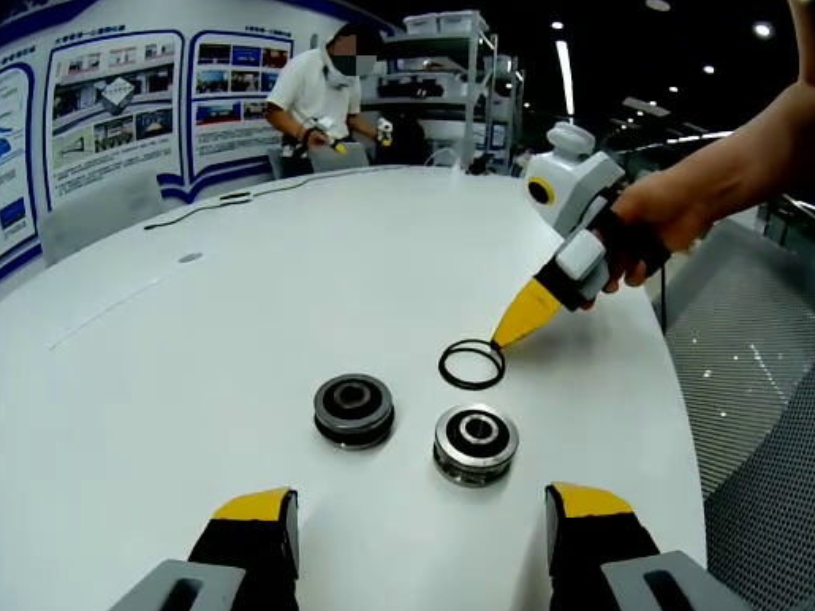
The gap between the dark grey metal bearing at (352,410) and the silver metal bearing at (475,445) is 23 millimeters.
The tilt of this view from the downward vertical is 62 deg.
